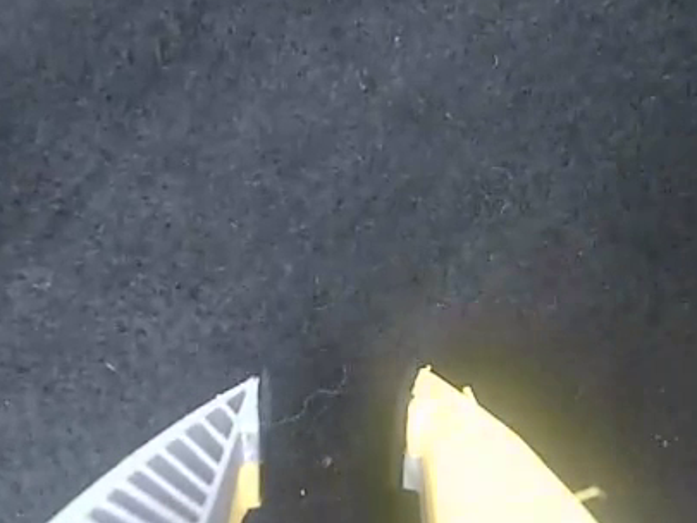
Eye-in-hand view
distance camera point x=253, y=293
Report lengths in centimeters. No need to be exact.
14
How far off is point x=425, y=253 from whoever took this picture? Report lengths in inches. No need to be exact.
5
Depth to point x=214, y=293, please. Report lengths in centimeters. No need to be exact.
14
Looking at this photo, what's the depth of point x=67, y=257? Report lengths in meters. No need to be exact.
0.13
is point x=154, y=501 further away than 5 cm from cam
Yes.
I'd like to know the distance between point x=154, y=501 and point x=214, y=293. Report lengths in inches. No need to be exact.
2
